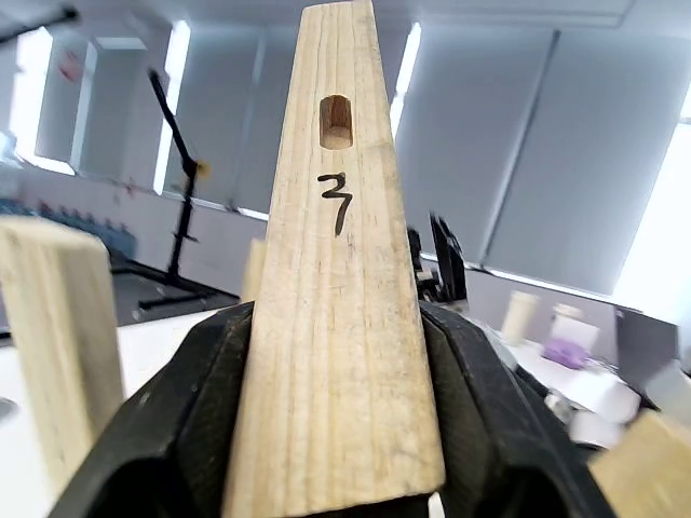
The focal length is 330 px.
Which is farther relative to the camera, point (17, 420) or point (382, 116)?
point (17, 420)

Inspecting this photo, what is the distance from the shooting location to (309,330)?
74 mm

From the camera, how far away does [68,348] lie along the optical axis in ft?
0.383

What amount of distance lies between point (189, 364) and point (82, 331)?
3.46 inches

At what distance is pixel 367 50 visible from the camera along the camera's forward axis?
0.134m

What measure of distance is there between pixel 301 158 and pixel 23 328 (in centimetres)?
12.2

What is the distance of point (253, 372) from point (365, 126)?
87 mm

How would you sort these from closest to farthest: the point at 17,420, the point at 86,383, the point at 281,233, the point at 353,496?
the point at 353,496
the point at 281,233
the point at 86,383
the point at 17,420

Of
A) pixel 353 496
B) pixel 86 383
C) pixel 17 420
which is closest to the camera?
pixel 353 496

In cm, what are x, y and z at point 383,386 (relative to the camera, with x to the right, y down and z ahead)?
(0.8, 2.1, 6.6)

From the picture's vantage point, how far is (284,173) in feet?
0.336

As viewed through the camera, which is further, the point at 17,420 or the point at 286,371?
the point at 17,420

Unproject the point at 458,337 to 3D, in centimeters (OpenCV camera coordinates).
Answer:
(2.4, 1.2, 7.0)

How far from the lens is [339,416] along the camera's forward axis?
0.209 feet

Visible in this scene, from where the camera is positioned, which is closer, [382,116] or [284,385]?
[284,385]

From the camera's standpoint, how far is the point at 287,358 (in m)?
0.071

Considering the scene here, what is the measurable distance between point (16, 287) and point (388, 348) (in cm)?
13.6

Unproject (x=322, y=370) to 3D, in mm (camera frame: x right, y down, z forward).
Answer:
(-5, 18, 69)

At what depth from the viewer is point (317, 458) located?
0.060 meters

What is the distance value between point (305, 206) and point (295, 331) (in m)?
0.039

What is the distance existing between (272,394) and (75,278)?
0.095m

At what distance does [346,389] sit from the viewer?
0.217 feet

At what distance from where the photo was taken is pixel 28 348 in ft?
0.405
